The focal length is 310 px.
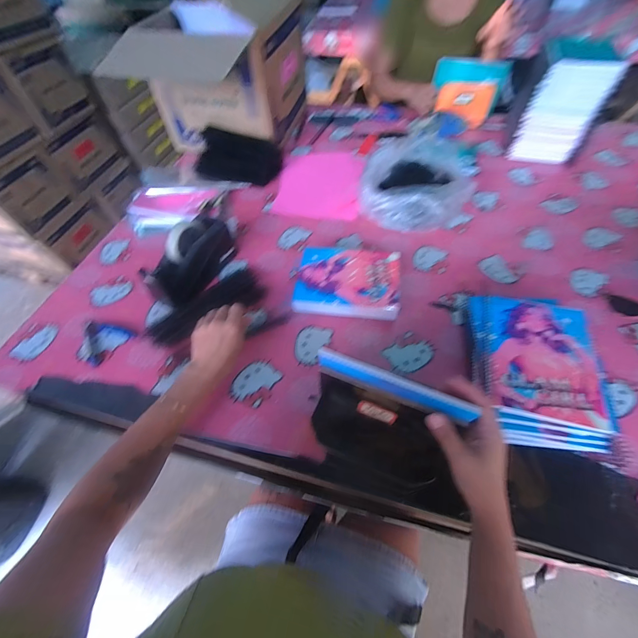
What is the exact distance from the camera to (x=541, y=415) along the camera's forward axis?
0.423 m

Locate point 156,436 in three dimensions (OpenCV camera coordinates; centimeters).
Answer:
(-22.1, 15.9, 41.7)

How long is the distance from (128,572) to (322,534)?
104.7cm

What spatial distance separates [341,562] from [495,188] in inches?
37.29

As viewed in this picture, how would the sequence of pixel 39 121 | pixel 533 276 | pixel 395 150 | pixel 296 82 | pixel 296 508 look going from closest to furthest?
pixel 296 508
pixel 533 276
pixel 395 150
pixel 296 82
pixel 39 121

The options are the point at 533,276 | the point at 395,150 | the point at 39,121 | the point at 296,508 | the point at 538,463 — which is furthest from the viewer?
the point at 39,121

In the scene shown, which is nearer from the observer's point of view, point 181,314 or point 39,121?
point 181,314

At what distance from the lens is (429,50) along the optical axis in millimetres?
1103

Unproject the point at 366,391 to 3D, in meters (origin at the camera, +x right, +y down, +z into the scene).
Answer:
(0.064, 0.097, 0.409)

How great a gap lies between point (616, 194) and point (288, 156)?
0.909 metres

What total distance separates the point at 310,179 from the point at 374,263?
0.403 m

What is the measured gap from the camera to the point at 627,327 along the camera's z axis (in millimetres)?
574

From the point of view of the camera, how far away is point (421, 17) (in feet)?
3.415

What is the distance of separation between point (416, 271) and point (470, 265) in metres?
0.125

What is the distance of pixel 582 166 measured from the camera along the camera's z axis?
86.9 centimetres

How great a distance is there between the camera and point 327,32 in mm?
1765

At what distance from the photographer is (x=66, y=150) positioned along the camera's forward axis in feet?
5.323

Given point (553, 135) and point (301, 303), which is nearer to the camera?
point (301, 303)

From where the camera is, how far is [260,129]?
0.866 m

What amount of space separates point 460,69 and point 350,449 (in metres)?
1.160

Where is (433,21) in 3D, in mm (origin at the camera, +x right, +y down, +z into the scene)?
(388, -1006, 1039)

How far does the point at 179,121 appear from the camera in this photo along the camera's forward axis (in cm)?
93.3

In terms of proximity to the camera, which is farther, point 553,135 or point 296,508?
point 553,135
